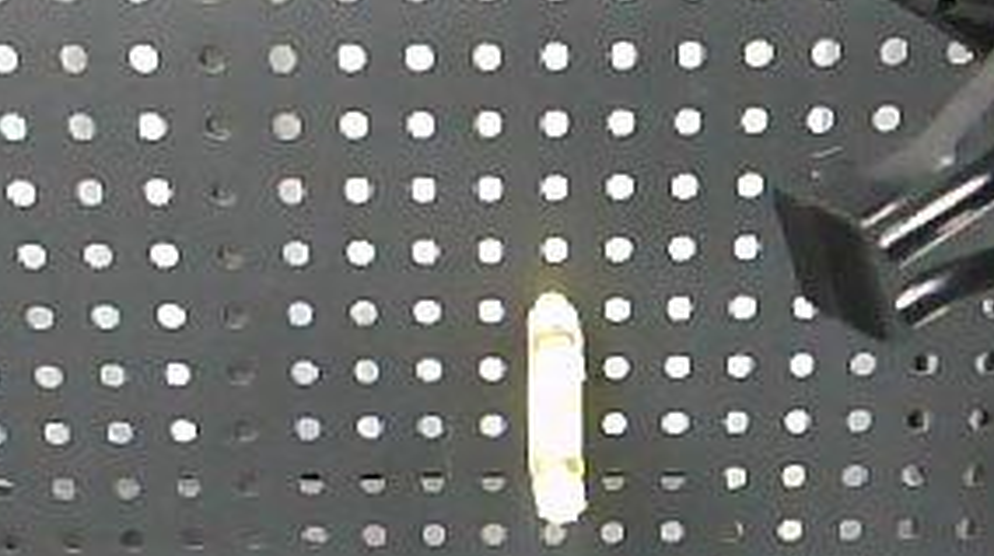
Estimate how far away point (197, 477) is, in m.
0.45
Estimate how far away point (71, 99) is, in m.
0.40
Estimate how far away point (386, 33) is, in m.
0.40
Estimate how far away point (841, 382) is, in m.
0.44
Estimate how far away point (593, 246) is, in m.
0.42
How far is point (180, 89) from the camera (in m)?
0.40
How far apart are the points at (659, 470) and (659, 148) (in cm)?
8.5
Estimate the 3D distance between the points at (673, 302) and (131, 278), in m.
0.13
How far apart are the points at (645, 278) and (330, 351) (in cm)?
8.1
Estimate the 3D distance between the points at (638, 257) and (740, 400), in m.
0.05
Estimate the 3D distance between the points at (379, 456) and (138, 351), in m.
0.07
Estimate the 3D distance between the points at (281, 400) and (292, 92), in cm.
7.8
